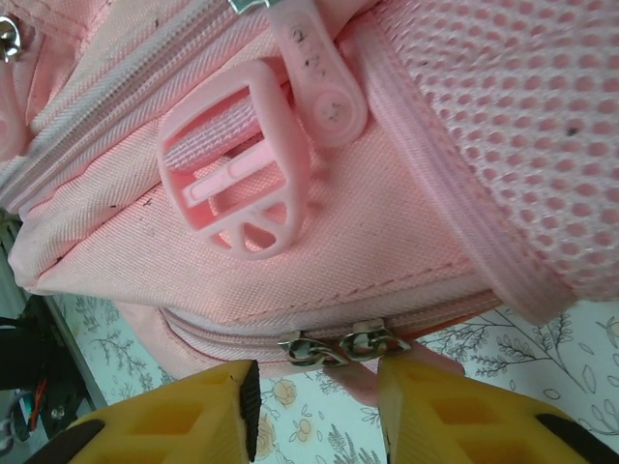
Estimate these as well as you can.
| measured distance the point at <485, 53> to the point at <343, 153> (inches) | 1.3 |
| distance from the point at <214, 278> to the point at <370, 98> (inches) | 2.3 |
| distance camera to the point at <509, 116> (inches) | 2.7 |
